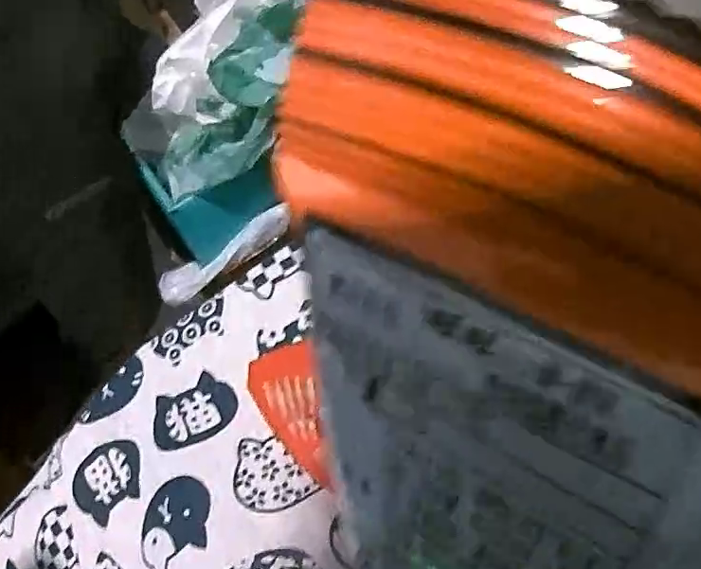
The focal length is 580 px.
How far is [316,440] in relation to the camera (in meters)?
0.176

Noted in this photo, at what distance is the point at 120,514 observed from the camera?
21.2 cm

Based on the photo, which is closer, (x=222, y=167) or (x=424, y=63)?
(x=424, y=63)

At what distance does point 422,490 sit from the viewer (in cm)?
4.8

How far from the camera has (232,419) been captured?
0.221 meters

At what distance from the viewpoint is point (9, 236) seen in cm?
32.1

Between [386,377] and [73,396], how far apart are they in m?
0.732

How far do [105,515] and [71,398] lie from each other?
0.523 meters

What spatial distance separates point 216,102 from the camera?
1.387 feet

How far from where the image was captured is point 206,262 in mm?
386

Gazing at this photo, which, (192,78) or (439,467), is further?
(192,78)

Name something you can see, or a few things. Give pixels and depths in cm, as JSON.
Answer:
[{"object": "orange bag", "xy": [677, 258], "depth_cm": 3.3}]

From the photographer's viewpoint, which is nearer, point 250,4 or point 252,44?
point 252,44

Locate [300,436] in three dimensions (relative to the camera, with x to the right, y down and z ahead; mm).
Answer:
(-17, 48, 181)

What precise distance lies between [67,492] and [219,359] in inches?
3.68

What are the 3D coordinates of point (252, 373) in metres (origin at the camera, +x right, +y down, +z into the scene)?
(-0.034, 0.029, 0.196)

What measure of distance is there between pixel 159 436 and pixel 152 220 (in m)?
0.196

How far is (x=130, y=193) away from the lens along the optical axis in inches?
14.23
